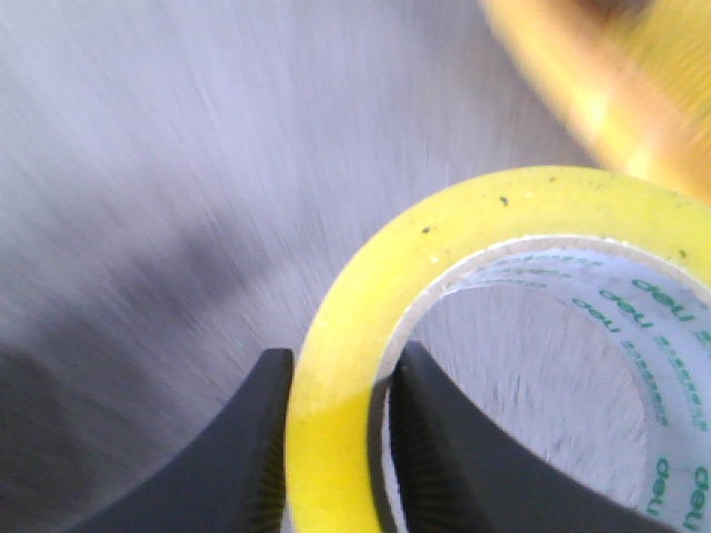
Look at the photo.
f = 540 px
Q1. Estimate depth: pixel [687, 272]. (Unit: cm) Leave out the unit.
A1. 10.0

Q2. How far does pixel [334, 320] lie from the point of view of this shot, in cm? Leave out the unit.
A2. 9.7

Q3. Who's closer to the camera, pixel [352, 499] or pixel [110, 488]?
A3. pixel [352, 499]

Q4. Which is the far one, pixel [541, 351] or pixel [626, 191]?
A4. pixel [541, 351]

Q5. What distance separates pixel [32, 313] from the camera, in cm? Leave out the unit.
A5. 27.5

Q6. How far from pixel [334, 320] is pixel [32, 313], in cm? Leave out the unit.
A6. 23.8

